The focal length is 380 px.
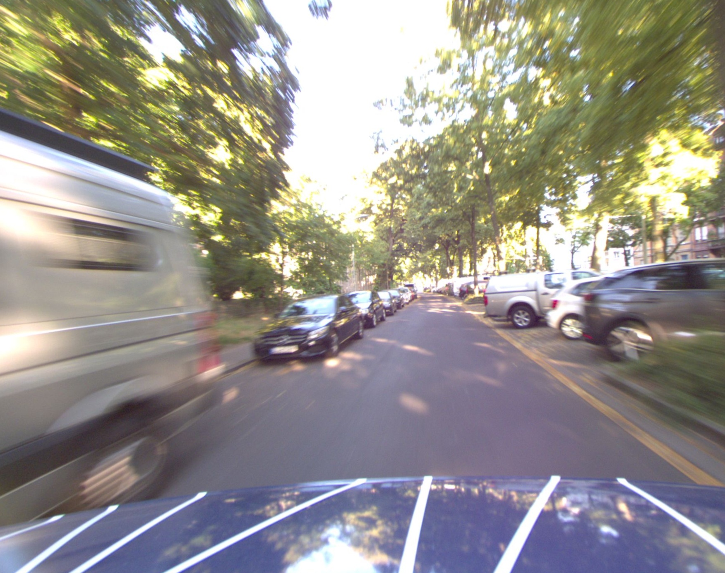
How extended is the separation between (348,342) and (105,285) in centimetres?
805

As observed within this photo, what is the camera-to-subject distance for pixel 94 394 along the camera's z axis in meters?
2.85

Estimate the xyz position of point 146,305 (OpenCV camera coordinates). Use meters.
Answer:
(-1.67, 0.16, 3.42)

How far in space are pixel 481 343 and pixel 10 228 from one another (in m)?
9.13

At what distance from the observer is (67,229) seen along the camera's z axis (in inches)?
115

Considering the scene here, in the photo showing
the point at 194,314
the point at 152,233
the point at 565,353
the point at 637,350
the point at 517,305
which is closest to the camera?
the point at 152,233

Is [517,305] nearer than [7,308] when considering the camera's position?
No

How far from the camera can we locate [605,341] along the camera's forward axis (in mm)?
5616

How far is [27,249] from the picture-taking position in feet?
8.79

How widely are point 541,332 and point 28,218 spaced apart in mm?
11161

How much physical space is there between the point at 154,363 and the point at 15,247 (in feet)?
3.95

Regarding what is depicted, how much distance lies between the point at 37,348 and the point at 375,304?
1293 centimetres

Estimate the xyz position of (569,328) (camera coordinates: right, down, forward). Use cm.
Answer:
(494, 99, 815)

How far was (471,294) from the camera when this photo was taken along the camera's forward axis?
2721 centimetres

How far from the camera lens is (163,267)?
3672mm

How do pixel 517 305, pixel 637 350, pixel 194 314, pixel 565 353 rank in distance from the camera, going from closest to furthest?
pixel 194 314 < pixel 637 350 < pixel 565 353 < pixel 517 305

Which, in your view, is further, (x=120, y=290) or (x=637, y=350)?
(x=637, y=350)

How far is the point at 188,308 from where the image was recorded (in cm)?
390

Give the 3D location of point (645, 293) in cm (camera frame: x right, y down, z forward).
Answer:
(456, 11, 530)

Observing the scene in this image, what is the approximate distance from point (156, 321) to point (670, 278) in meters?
6.72

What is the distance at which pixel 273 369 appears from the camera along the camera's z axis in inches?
350

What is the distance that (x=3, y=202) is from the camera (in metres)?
2.63
